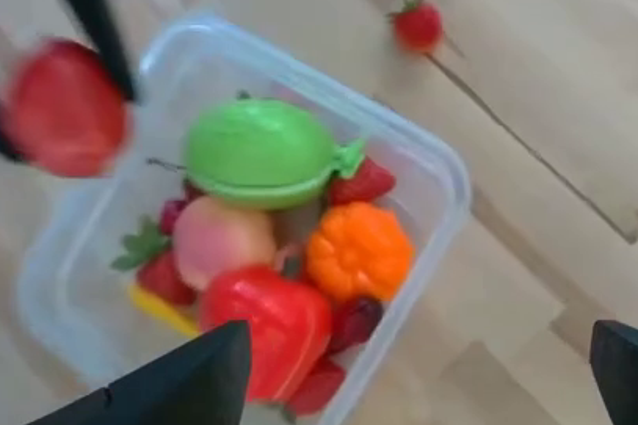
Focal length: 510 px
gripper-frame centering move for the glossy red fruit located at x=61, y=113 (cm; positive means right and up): (-11.5, 4.1)
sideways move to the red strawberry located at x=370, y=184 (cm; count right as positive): -2.0
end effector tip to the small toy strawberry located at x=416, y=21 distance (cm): 21.2
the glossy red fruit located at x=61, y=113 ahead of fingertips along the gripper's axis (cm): 7.2
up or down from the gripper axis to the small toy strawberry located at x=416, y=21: up
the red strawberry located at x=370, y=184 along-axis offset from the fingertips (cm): 15.4
